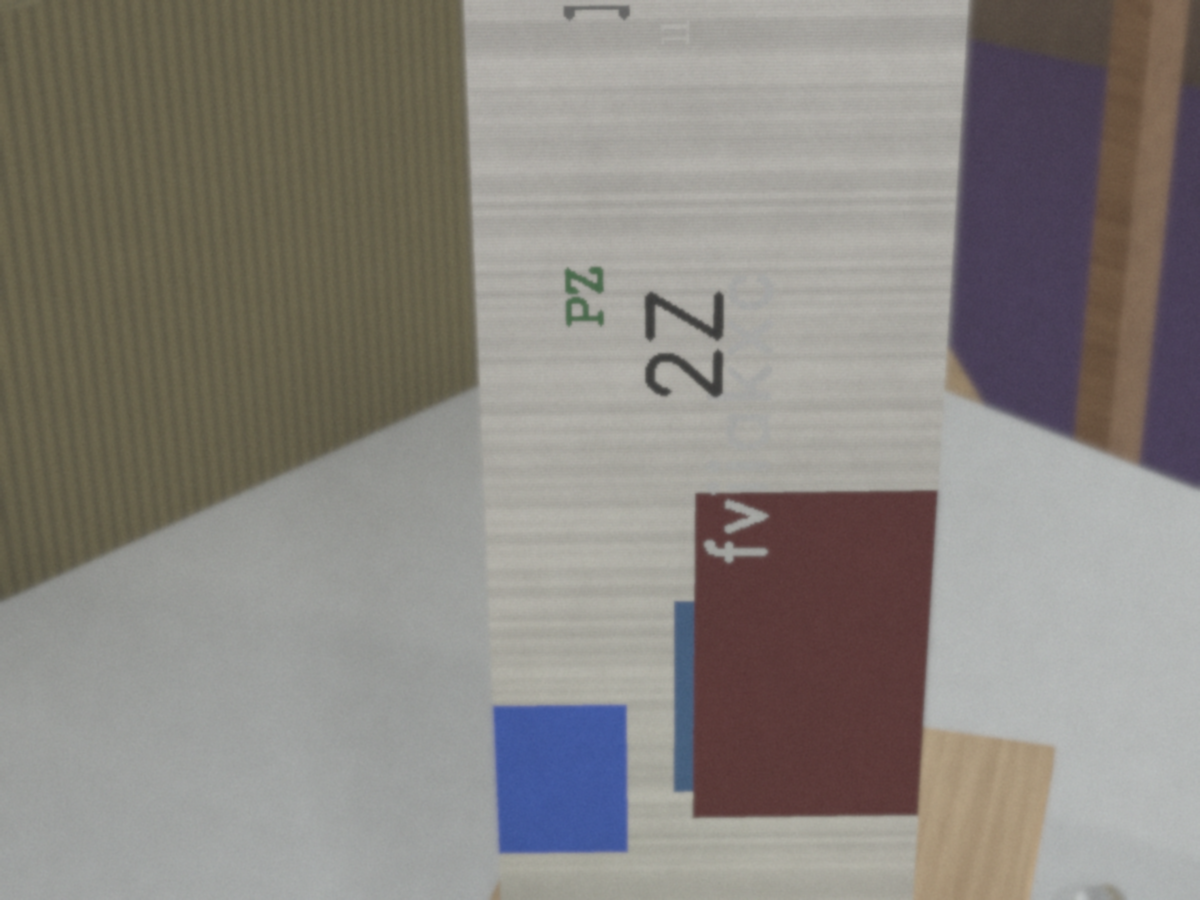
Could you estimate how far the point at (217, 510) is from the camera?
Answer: It's roughly 1.231 m from the lens.
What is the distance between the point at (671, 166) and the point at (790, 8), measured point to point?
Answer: Just about 0.030 m.
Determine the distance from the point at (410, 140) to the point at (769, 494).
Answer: It comes to 0.882 m.
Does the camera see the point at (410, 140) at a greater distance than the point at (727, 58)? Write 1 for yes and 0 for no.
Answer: 1
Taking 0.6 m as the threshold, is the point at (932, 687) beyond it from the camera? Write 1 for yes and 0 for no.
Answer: 1
